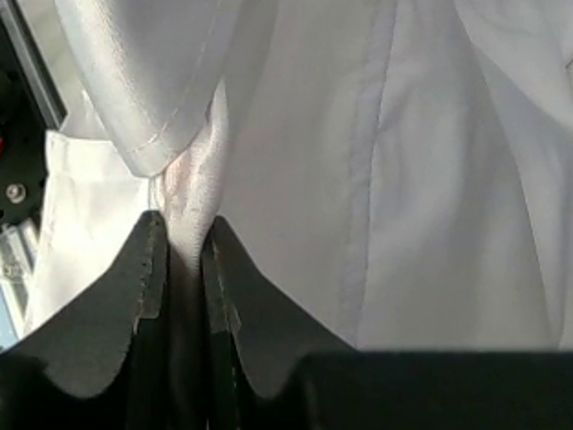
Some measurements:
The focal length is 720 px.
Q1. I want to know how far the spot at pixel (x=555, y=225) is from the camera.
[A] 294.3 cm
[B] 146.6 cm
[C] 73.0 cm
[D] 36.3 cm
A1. [D]

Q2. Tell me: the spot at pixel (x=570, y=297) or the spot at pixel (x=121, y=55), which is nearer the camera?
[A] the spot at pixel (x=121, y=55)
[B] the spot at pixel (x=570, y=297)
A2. [A]

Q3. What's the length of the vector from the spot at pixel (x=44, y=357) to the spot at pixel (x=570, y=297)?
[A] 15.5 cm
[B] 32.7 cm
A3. [B]

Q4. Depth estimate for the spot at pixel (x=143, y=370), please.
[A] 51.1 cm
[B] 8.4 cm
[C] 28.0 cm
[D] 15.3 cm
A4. [B]

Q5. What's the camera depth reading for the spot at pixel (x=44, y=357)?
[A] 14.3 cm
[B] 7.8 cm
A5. [B]

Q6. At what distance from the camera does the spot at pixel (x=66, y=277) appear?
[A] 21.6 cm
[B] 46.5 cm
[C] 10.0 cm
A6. [B]

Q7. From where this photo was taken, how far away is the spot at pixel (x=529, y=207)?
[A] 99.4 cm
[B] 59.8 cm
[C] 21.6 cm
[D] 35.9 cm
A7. [D]

